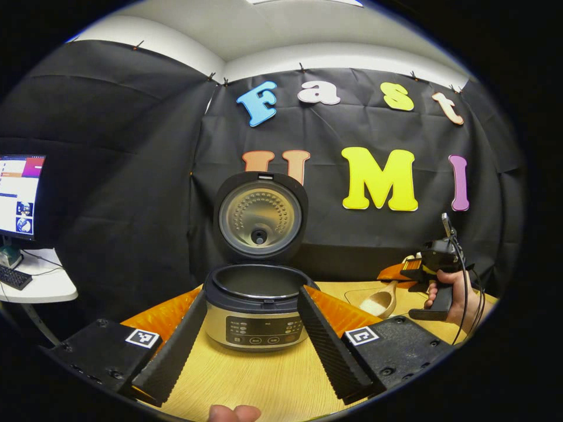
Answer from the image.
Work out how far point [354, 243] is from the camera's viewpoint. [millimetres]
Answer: 701
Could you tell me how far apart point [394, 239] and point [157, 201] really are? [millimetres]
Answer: 1048
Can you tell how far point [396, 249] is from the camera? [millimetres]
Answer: 655
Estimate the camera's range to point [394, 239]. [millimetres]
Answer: 658
